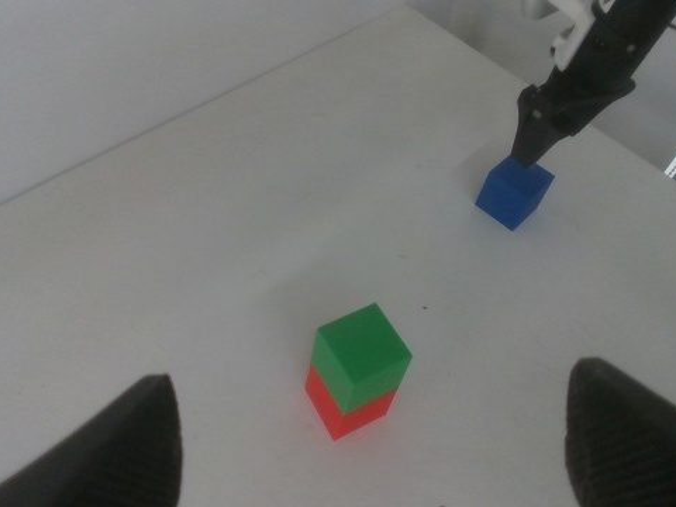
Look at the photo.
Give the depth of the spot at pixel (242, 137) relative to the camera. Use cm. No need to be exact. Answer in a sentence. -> Measured from the camera, the spot at pixel (242, 137) is 71 centimetres away.
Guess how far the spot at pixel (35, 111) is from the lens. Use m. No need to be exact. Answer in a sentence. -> The z-distance from the camera to the spot at pixel (35, 111) is 0.57 metres.
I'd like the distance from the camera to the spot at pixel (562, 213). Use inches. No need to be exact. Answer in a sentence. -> From where the picture was taken, the spot at pixel (562, 213) is about 27 inches away.
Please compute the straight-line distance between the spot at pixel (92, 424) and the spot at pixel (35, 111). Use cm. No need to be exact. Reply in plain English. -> Straight-line distance, the spot at pixel (92, 424) to the spot at pixel (35, 111): 54 centimetres.
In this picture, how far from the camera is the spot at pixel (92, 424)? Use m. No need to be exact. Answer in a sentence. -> Looking through the camera, the spot at pixel (92, 424) is about 0.10 metres away.
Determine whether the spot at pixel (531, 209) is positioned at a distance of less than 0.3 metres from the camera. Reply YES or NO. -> NO
